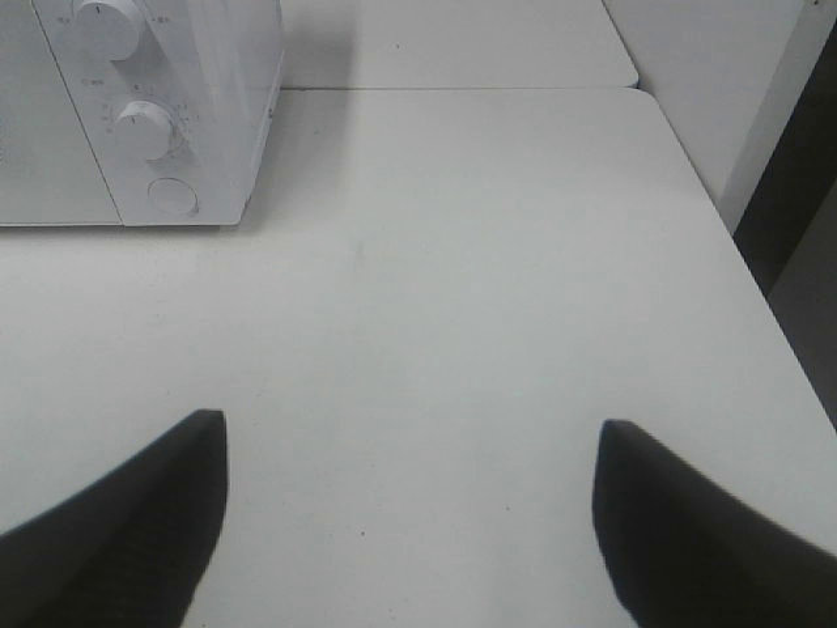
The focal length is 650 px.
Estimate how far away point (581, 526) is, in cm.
33.9
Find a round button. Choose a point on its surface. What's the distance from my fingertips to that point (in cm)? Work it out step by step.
Where the fingertips would meet: pixel (419, 457), depth ≈ 12.0 cm
Round button: pixel (111, 25), depth ≈ 36.7 cm
Ahead = object depth - fingertip depth = 36.7 - 12.0 = 24.7 cm
Right of the fingertips ≈ -17.1 cm
Down from the fingertips ≈ -17.7 cm
Straight-line distance = √(ahead² + right² + down²) = √(24.7² + (-17.1)² + (-17.7)²) = 34.9 cm
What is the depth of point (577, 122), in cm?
60.3
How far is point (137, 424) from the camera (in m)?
0.384
